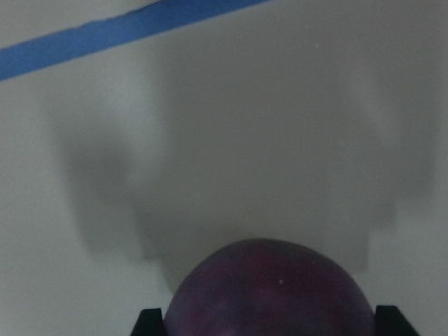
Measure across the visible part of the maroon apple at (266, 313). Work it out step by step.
Real size ≈ 6.9 cm
Opposite edges: (166, 313), (373, 313)
Size in pixels = 373 - 166 = 207 px
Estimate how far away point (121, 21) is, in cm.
14.0
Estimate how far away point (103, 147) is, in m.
0.152
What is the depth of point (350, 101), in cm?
14.9
